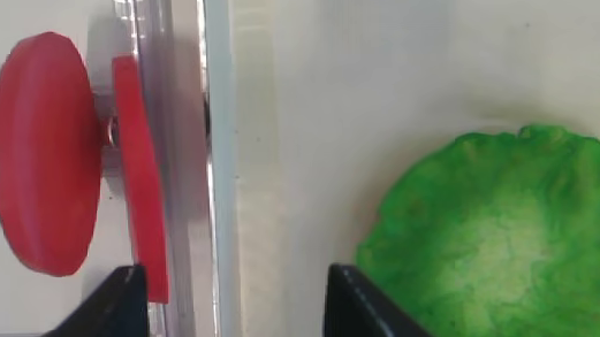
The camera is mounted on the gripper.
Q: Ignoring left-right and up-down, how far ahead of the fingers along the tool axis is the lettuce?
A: 9.1 cm.
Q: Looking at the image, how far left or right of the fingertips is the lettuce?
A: Estimate: 9.8 cm to the right.
